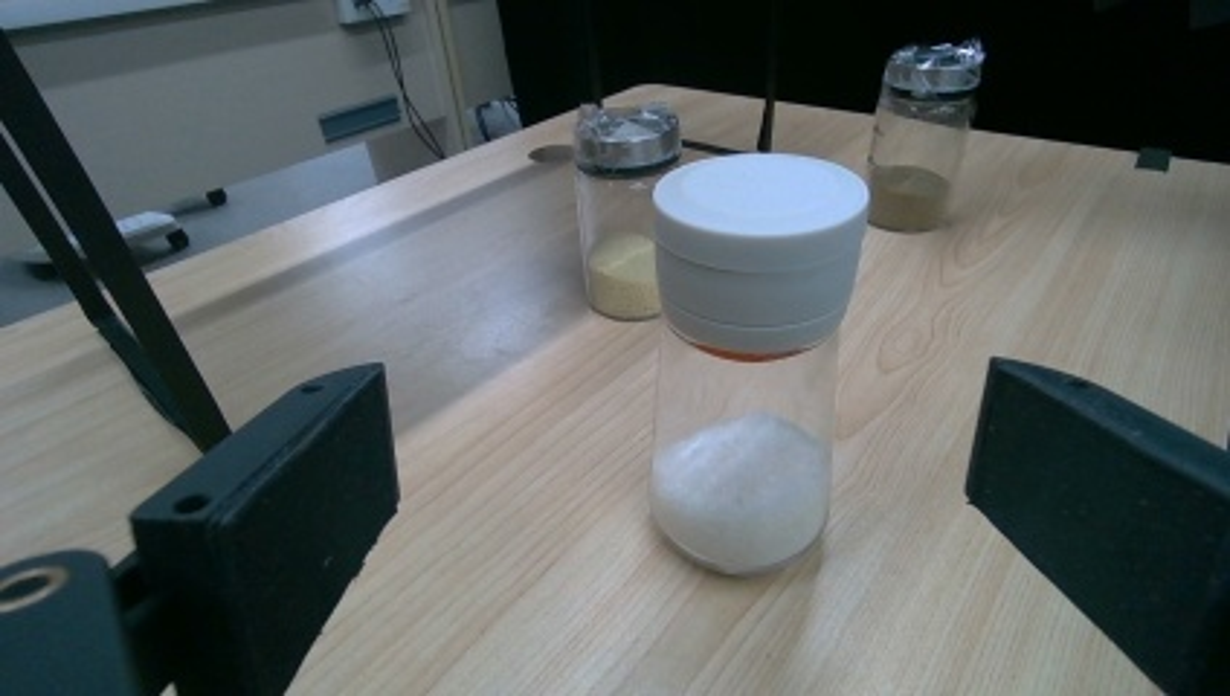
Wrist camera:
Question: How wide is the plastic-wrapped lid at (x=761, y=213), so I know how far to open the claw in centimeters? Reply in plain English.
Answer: The physical width of the plastic-wrapped lid at (x=761, y=213) comes out to 6.1 cm.

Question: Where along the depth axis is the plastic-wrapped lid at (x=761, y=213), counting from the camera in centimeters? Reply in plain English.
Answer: The camera sees the plastic-wrapped lid at (x=761, y=213) at a depth of 18.7 cm.

